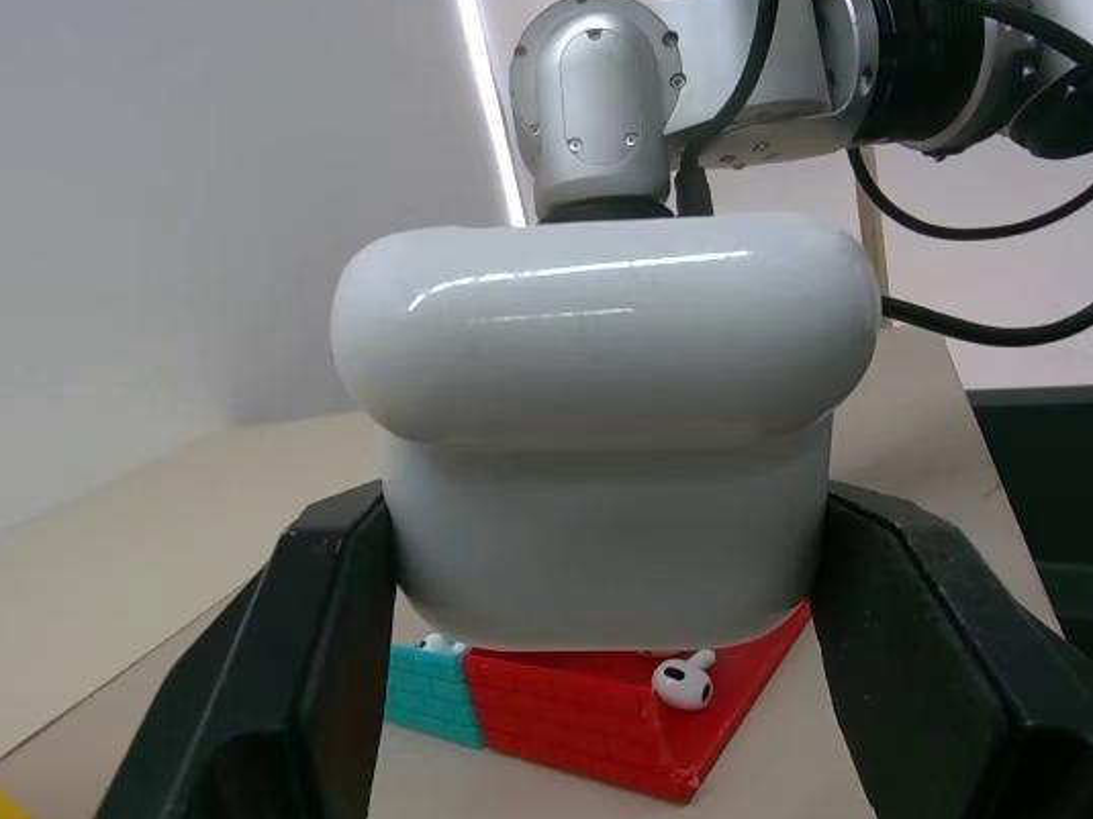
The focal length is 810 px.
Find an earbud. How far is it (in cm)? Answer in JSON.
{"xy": [681, 683], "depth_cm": 23.6}
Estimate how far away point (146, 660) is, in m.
0.370
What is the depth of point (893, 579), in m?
0.074
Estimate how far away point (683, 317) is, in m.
0.072
